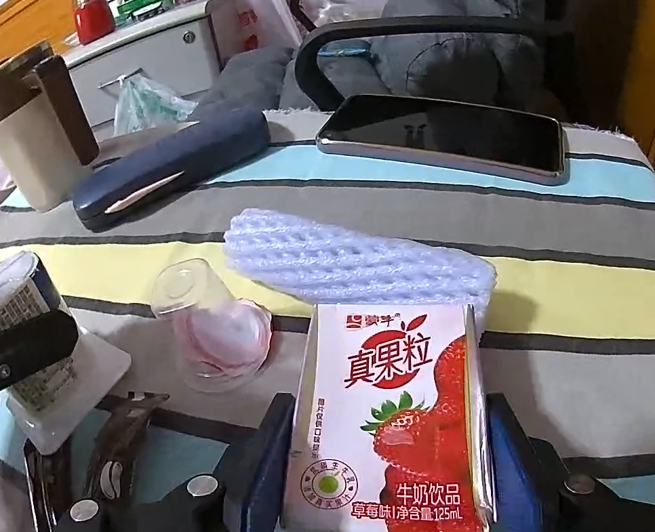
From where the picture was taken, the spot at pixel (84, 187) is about 25.5 centimetres away.
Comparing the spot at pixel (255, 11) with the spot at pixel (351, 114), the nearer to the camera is the spot at pixel (351, 114).
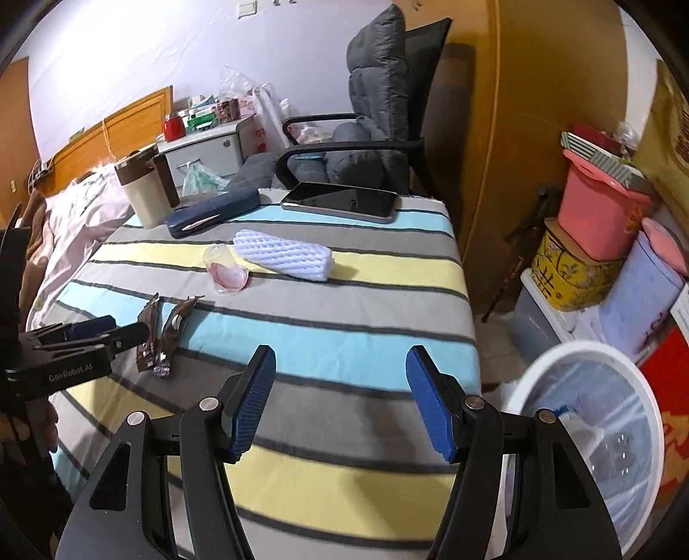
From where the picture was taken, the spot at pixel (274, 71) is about 86.4 centimetres away.
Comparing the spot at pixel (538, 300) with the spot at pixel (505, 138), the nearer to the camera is the spot at pixel (505, 138).
